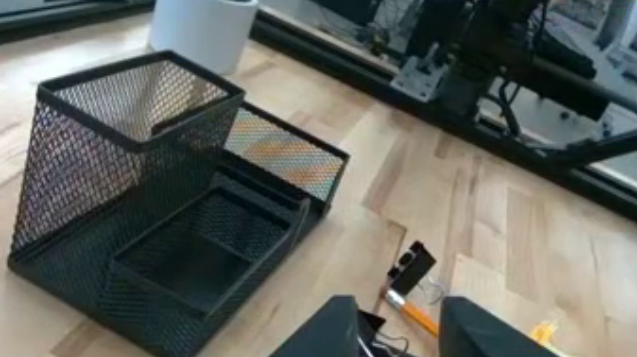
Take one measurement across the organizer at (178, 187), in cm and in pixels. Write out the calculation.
True size ≈ 14.6 cm
Edge pixels: (85, 312), (224, 80)
Size in pixels = √((224 - 85)² + (312 - 80)²) = 270 px
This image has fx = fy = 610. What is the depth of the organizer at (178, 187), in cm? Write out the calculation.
Depth = focal length · true size / size in pixels = 610 · 14.6 / 270 = 33.0 cm
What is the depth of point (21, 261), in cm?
30.1
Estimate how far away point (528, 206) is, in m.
0.652
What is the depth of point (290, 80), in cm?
70.4
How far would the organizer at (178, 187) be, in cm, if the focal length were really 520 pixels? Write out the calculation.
Depth = focal length · true size / size in pixels = 520 · 14.6 / 270 = 28.1 cm
